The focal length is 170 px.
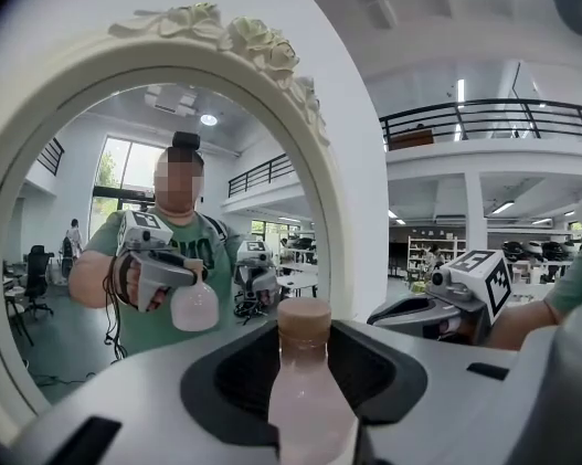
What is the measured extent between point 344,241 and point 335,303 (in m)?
0.129

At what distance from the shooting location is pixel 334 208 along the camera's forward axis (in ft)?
0.945

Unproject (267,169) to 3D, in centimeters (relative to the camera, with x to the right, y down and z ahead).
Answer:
(-69.1, -183.3, 471.9)

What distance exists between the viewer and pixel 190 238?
555mm

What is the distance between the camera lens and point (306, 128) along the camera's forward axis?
22.5cm

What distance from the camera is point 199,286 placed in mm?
241

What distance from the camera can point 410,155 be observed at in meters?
2.139

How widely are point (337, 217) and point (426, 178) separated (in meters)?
2.878

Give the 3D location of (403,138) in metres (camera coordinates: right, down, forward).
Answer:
(2.066, -1.801, 2.494)

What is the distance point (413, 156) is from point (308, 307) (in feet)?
9.940

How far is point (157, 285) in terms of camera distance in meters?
0.207

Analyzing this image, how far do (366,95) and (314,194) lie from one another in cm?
82.7

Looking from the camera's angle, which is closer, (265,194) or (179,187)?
(179,187)

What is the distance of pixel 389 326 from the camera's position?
0.459ft

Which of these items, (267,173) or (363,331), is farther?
(267,173)

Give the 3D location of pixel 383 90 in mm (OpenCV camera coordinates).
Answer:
(2287, -3742, 3170)

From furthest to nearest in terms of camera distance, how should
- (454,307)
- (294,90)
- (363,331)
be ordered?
1. (294,90)
2. (454,307)
3. (363,331)

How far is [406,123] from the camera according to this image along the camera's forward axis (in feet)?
8.046

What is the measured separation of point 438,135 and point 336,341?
12.325 feet

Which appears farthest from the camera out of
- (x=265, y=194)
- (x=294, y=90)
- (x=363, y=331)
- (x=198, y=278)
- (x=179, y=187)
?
(x=265, y=194)

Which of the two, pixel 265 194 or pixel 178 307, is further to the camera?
pixel 265 194

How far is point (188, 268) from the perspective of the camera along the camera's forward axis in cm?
23.7

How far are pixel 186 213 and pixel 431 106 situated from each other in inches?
156.14
